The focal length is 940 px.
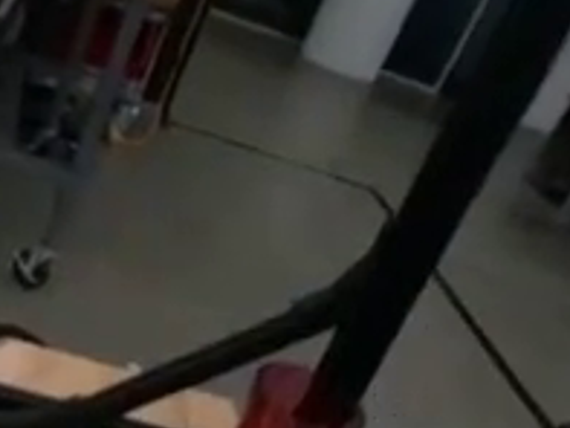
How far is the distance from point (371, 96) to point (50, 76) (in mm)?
3892

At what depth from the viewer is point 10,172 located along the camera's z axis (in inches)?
143.22

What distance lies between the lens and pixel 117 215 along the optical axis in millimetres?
3716

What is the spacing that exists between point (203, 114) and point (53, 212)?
2568mm

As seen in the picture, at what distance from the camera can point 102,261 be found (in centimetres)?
325.8

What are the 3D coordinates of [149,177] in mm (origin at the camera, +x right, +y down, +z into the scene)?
(-627, -165, 4292)

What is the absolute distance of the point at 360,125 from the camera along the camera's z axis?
6.453m

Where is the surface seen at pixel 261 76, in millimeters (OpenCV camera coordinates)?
(-189, -910, 6535)

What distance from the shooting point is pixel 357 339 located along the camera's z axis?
2.519 feet

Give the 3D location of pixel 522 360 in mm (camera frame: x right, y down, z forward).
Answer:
(971, 628, 4205)

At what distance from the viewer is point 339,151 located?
19.302 feet

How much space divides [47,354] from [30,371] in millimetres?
44

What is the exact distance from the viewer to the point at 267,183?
500.3 cm

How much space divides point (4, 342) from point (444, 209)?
45.1 cm

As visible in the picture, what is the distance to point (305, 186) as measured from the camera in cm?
520.9

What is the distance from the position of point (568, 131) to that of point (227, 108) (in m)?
2.172

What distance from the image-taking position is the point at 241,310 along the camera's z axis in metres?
3.401
